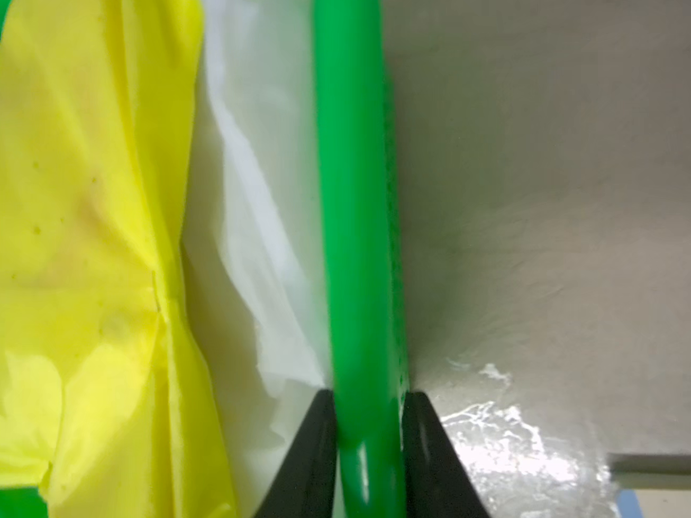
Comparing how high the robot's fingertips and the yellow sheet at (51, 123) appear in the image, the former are lower.
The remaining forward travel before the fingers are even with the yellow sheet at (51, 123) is 4 centimetres.
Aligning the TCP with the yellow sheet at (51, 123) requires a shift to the left.
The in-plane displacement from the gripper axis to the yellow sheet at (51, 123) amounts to 10 centimetres left and 6 centimetres up.
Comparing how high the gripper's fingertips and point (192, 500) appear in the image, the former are higher.
